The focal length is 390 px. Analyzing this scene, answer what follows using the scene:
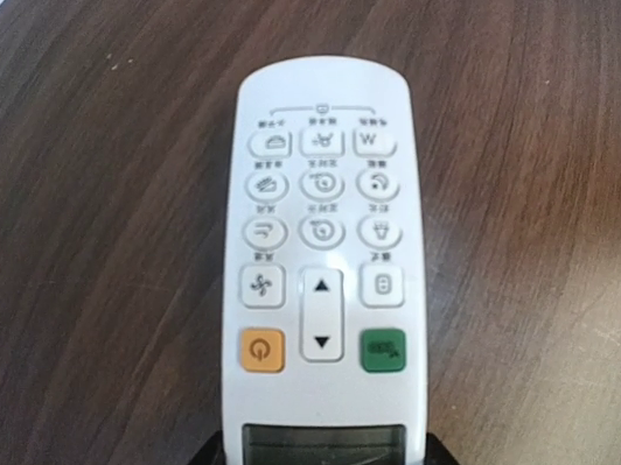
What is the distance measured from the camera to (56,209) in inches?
4.83

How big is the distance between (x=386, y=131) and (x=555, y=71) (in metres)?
0.084

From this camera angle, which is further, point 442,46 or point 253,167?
point 442,46

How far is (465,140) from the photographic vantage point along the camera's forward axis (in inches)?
4.50

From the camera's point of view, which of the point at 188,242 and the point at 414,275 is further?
the point at 188,242

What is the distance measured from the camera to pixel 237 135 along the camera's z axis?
0.098 metres

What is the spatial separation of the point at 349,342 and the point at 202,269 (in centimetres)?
5.1

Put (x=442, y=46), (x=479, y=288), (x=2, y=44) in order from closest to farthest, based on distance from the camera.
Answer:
1. (x=479, y=288)
2. (x=442, y=46)
3. (x=2, y=44)

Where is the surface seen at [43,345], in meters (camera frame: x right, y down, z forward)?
(-0.092, 0.038, 0.110)

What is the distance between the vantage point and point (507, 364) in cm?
9.6

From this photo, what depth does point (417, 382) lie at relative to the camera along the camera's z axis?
0.079 metres

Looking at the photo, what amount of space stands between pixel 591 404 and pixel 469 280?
0.183ft

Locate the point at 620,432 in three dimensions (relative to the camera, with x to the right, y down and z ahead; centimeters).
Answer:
(9.7, 6.2, 8.5)

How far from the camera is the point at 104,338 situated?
0.356 feet

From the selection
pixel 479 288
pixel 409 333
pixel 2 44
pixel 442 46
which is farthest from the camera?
pixel 2 44

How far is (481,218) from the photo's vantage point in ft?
0.352

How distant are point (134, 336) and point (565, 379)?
128 millimetres

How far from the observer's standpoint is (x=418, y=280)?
85 millimetres

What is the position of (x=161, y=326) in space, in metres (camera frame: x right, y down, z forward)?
(-0.044, 0.027, 0.108)

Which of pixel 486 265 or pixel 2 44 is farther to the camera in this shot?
pixel 2 44

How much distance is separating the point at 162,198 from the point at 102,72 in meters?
0.070

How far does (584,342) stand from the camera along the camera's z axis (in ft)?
0.307

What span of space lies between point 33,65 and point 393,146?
17.4 cm
